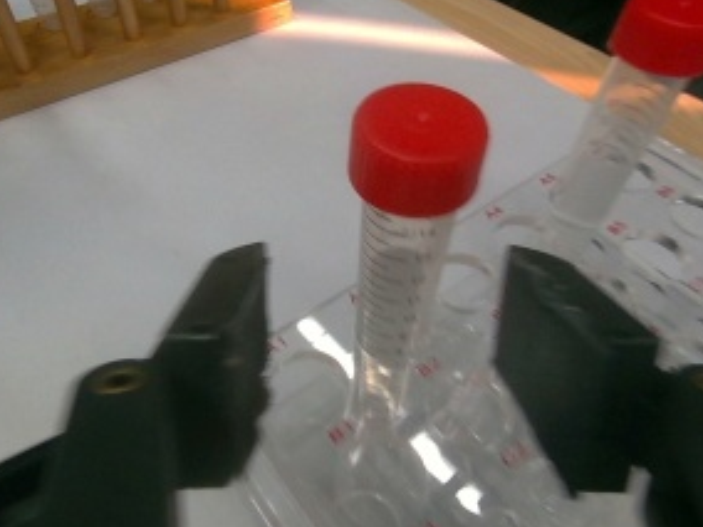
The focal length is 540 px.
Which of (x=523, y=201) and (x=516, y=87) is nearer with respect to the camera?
(x=523, y=201)

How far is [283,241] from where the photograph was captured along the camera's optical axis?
232 mm

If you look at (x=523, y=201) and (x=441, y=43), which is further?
(x=441, y=43)

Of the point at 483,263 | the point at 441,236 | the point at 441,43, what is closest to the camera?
the point at 441,236

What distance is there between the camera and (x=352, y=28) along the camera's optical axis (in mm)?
352

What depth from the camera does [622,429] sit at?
7.0cm

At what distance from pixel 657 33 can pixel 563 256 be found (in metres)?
0.057

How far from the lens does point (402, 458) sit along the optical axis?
0.352 feet

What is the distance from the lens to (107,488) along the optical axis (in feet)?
0.162

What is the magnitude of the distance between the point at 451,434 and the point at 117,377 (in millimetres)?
70

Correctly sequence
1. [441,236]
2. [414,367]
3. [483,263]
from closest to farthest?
[441,236]
[414,367]
[483,263]

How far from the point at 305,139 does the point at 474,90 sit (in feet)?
0.355

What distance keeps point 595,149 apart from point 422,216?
0.078 meters

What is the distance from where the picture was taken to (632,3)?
0.380 feet

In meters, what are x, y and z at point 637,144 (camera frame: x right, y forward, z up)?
(0.068, 0.130, 0.028)

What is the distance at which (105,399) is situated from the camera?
0.062 metres

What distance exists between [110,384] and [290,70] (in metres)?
0.283

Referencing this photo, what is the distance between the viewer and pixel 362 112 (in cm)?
8.1

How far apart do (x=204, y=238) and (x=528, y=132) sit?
180 mm

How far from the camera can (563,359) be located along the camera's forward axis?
0.249 ft

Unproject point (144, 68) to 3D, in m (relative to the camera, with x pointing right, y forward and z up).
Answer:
(-0.120, 0.306, 0.114)

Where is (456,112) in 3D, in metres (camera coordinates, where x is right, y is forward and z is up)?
(0.016, 0.081, 0.023)

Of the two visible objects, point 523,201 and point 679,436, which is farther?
point 523,201
